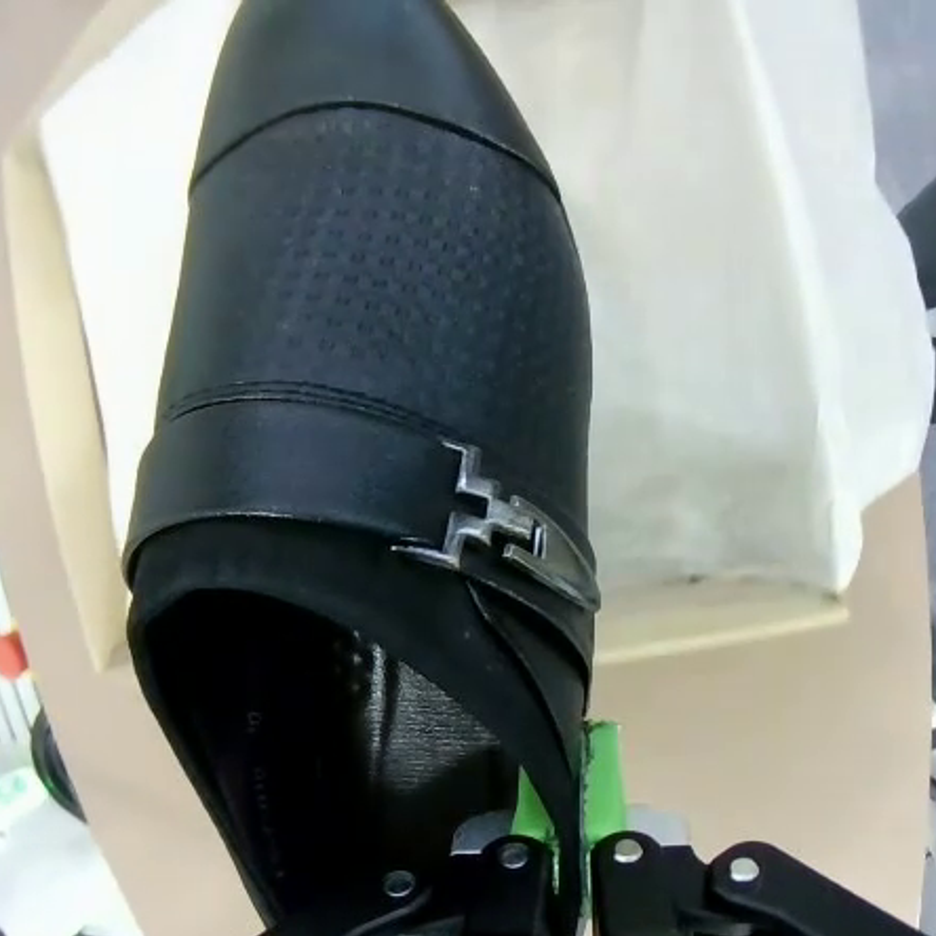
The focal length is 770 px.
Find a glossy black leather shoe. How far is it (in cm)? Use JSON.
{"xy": [363, 574], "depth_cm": 10.5}
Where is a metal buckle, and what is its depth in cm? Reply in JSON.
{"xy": [538, 547], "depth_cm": 12.4}
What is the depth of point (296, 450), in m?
0.109
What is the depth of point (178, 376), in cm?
12.2
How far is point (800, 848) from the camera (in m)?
0.404
